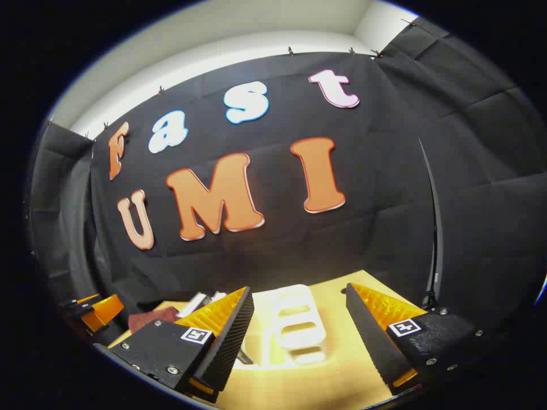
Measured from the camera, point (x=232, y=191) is 0.63m away.
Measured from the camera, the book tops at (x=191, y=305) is 0.35m away.
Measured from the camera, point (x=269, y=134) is 0.61m away.
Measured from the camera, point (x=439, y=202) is 0.55m away.
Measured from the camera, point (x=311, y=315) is 0.33m away.
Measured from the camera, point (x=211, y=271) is 0.71m away.
